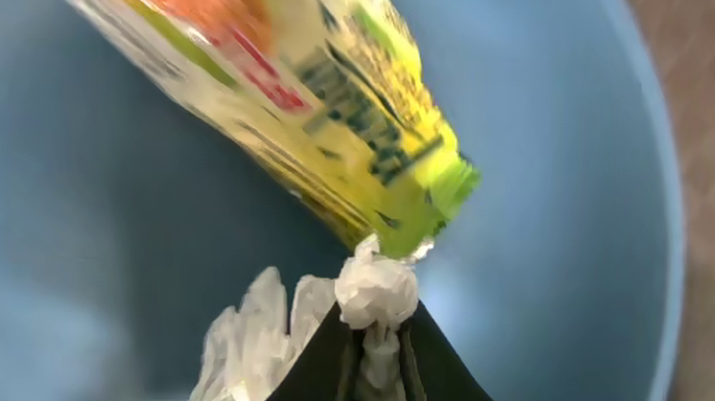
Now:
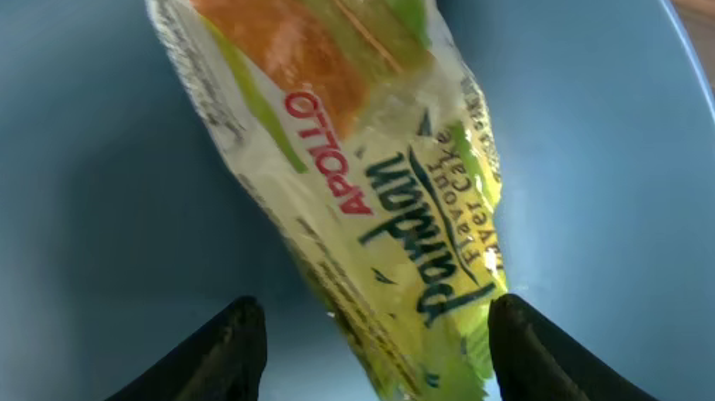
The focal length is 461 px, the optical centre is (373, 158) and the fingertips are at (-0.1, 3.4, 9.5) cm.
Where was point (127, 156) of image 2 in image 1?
[115, 125]
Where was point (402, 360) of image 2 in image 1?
[354, 209]
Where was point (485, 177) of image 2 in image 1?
[400, 45]
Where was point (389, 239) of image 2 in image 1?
[329, 121]
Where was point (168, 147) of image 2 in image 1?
[141, 110]
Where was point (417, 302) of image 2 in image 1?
[370, 167]
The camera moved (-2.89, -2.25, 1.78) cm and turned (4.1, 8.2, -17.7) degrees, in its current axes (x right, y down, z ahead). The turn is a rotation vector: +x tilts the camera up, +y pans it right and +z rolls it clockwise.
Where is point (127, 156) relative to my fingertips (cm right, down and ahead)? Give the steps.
In image 1: (115, 125)
Lens distortion: small
Without the rotation = (115, 125) rotated by (-4.1, -8.2, 17.7) degrees = (44, 62)
Shift in y = 62 - 156 = -94 px
Pixels from centre = 62 - 158 = -96 px
Depth = (focal length * move down - pixels from centre * move ahead) / shift = (461 * (-2.25) - (-96) * 1.78) / (-94) = (-1037.25 - (-170.88)) / (-94) = -866.37 / (-94) = 9.2 cm
Right of the camera = (x - centre x) * depth / focal length = (127 - 373) * 9.2 / 461 = -4.9 cm
Down from the camera = (y - centre y) * depth / focal length = (156 - 158) * 9.2 / 461 = 0.0 cm
Offset = (right, down, depth) - fingertips = (-4.9, 0.0, 9.2) - (-0.1, 3.4, 9.5) = (-4.8, -3.4, -0.3) cm
Would closing now pinch that exact spot? no
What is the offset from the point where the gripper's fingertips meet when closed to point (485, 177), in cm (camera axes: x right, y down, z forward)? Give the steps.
In image 1: (400, 45)
Lens distortion: small
Without the rotation = (400, 45) rotated by (-4.1, -8.2, 17.7) degrees = (363, 82)
Shift in x = 363 - 485 = -122 px
Pixels from centre = 363 - 373 = -10 px
Depth = (focal length * move right - pixels from centre * move ahead) / shift = (461 * (-2.89) - (-10) * 1.78) / (-122) = (-1332.29 - (-17.8)) / (-122) = -1314.49 / (-122) = 10.8 cm
Right of the camera = (x - centre x) * depth / focal length = (485 - 373) * 10.8 / 461 = 2.6 cm
Down from the camera = (y - centre y) * depth / focal length = (177 - 158) * 10.8 / 461 = 0.4 cm
Offset = (right, down, depth) - fingertips = (2.6, 0.4, 10.8) - (-0.1, 3.4, 9.5) = (2.7, -3.0, 1.3) cm
Would closing now pinch that exact spot? no
